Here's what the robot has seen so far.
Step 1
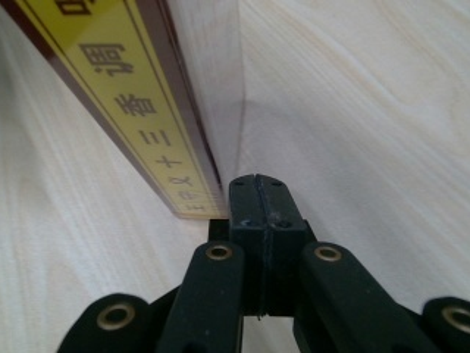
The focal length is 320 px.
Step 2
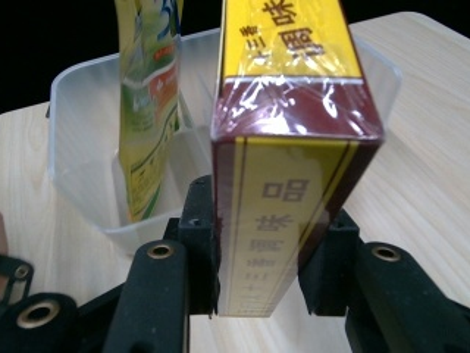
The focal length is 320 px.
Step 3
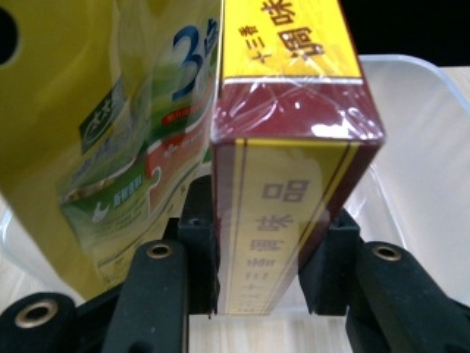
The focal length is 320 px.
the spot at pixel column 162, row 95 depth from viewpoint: 10 cm
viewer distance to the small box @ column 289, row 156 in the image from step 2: 5 cm
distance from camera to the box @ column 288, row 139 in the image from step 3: 5 cm
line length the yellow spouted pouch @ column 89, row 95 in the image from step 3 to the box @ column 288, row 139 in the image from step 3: 4 cm
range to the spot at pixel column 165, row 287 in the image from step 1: 12 cm
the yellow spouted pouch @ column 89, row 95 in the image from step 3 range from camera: 6 cm
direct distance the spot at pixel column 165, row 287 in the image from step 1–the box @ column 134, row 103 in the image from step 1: 8 cm
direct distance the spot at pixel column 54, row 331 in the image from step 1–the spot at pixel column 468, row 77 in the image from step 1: 20 cm
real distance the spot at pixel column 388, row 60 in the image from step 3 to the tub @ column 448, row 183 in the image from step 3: 9 cm
